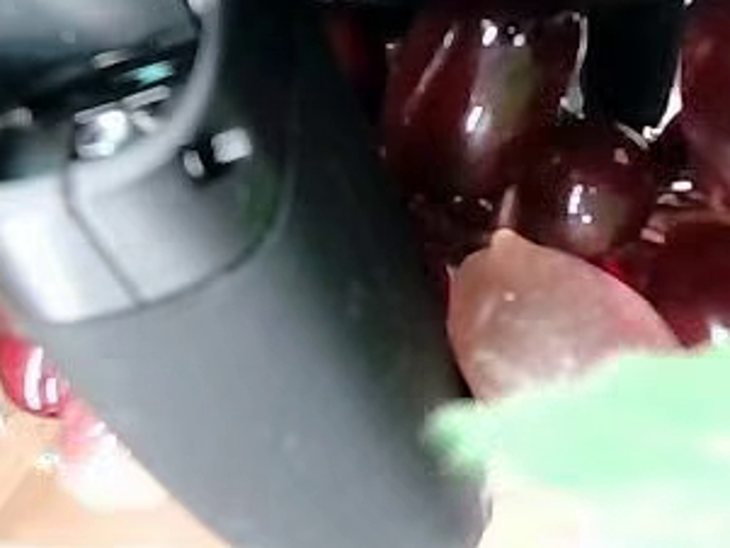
depth from camera for the spot at pixel 333,350
Measure in cm. Answer: 7.1cm
Estimate the distance that separates the spot at pixel 272,411 and the spot at pixel 549,495. Measure in cm. Answer: 4.3cm
From the camera, how far is the spot at pixel 338,379 in cm? Answer: 7.3cm
Does the camera see the spot at pixel 272,411 at a greater distance than the spot at pixel 549,495? Answer: no
